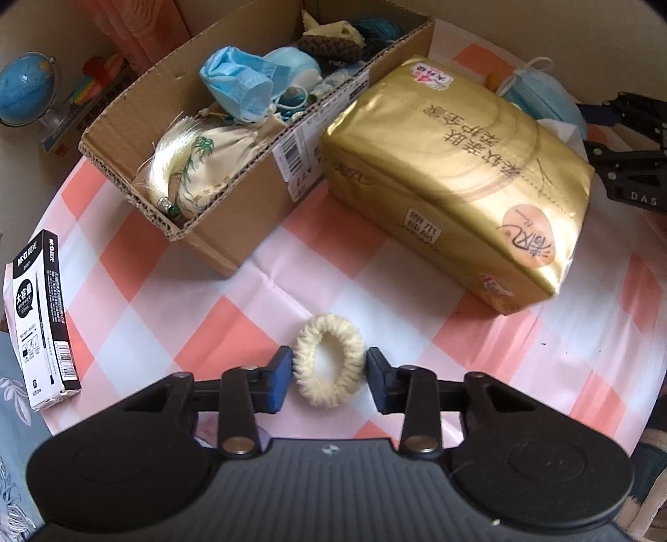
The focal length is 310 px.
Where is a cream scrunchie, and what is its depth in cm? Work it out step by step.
Pixel: (323, 394)
Opposite edges: (327, 407), (330, 313)
Size in the image = sqrt((330 - 327)^2 + (407 - 313)^2) = 94 px
True size: about 4.7 cm
Depth = focal length * true size / size in the image = 310 * 4.7 / 94 = 15.5 cm
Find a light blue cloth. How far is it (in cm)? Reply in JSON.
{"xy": [241, 81], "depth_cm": 15.0}
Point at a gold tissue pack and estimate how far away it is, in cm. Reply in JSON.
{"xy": [429, 155], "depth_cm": 12.7}
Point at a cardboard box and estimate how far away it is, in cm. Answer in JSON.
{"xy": [119, 141], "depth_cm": 17.0}
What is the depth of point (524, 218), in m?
0.117
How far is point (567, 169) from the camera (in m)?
0.122
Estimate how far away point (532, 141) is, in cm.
12.7
